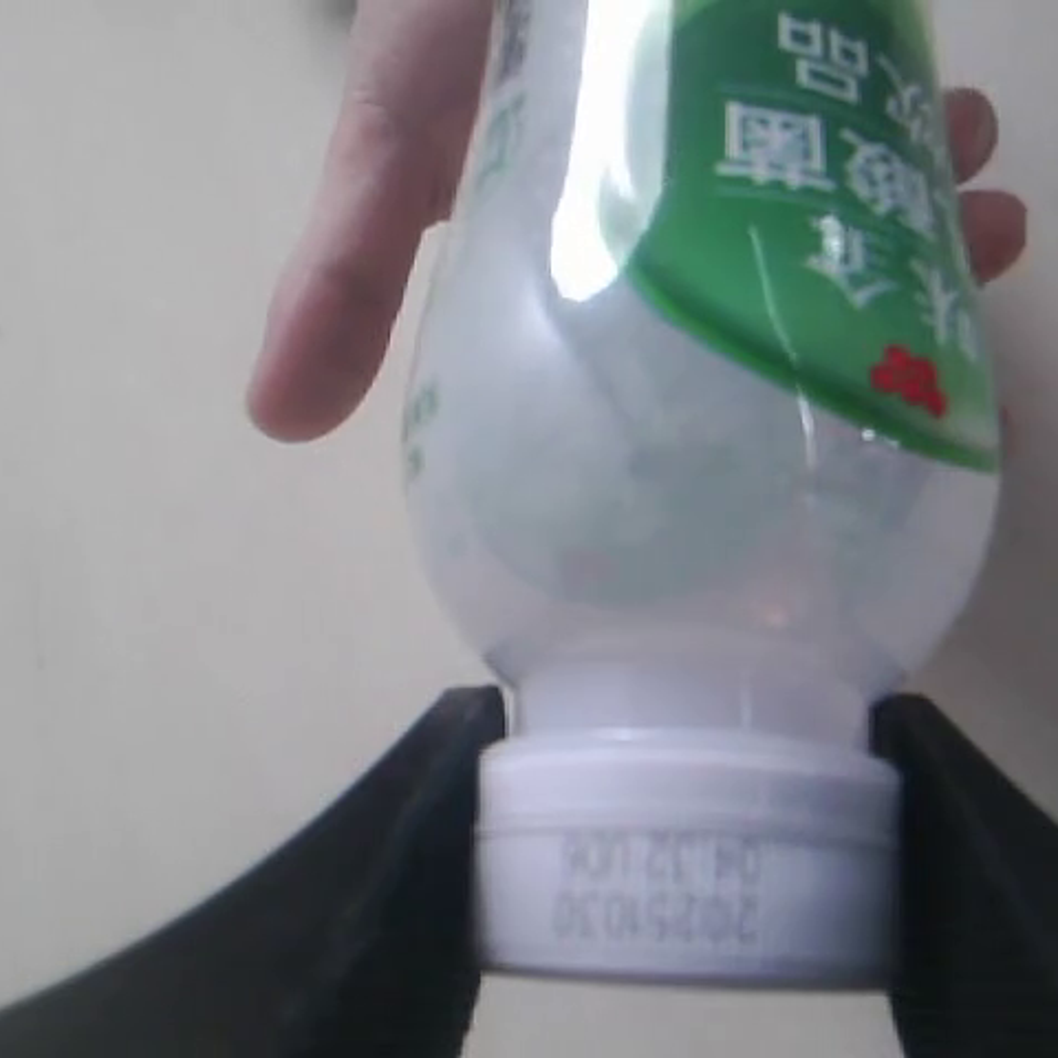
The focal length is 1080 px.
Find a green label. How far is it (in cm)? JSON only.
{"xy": [801, 243], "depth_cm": 9.4}
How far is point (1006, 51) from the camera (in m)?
0.27
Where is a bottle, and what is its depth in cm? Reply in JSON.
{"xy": [702, 419], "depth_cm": 9.0}
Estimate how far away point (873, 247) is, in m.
0.10
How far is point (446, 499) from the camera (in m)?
0.10
